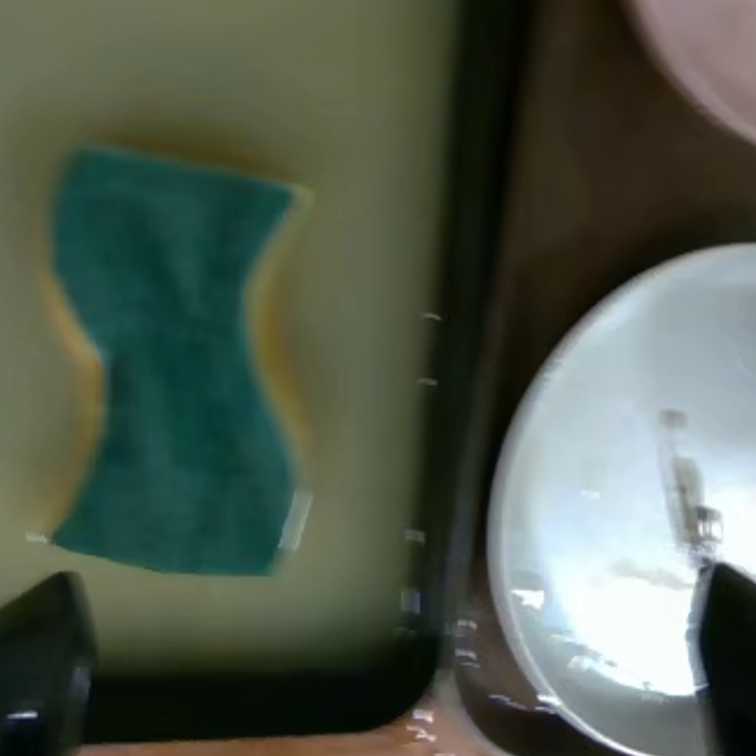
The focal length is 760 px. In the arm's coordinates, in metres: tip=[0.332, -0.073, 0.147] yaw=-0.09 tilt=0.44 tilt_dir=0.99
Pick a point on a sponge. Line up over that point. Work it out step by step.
Sponge: at (169, 227)
Spot straight below the gripper: (293, 411)
Offset right in the picture: about -0.036 m
Offset up in the picture: about 0.056 m
Picture right, in the arm's axes = (cos(yaw), sin(yaw)) = (cos(-0.09), sin(-0.09)) = (0.996, -0.090)
Picture up, in the arm's axes = (-sin(yaw), cos(yaw)) = (0.090, 0.996)
Move = offset right * picture right + offset up * picture up = -0.036 * (0.996, -0.090) + 0.056 * (0.090, 0.996) = (-0.031, 0.059) m
Target = tip + move = (0.332, -0.073) + (-0.031, 0.059) = (0.301, -0.014) m
Length of the move = sqrt((-0.031)^2 + 0.059^2) = 0.067 m
Lined up already (within 0.02 m)? 0.067 >= 0.02, so no
